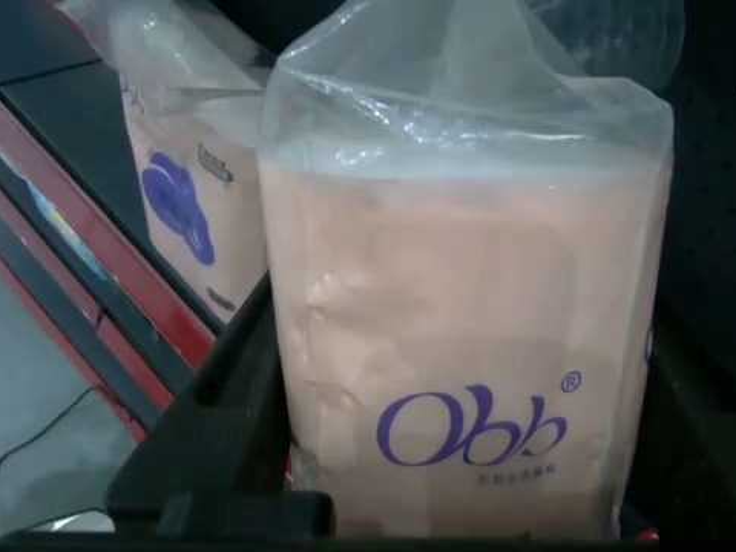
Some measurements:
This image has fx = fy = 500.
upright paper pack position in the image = column 459, row 262
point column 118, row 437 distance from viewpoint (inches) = 49
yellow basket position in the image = Not in the image
